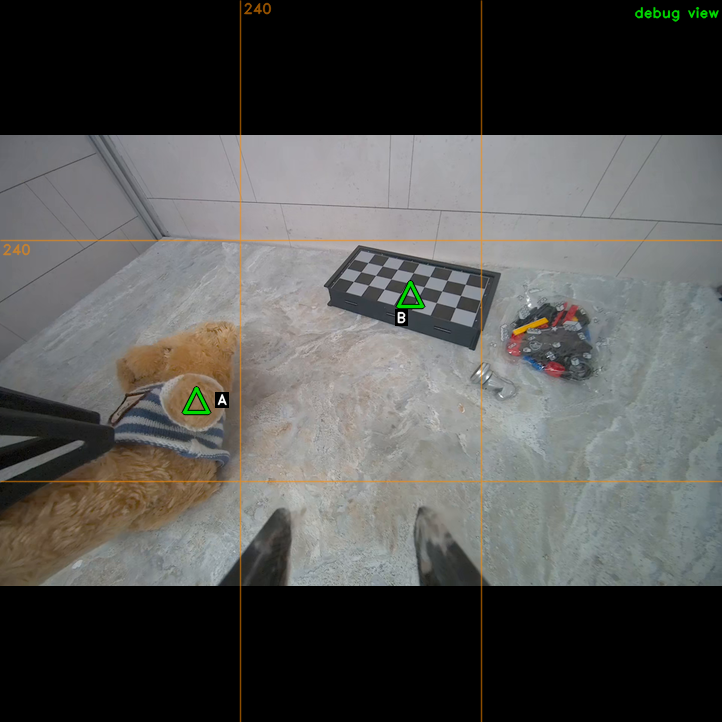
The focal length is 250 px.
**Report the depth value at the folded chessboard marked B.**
0.386 m

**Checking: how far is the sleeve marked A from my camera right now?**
0.228 m

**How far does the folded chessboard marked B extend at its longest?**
0.249 m

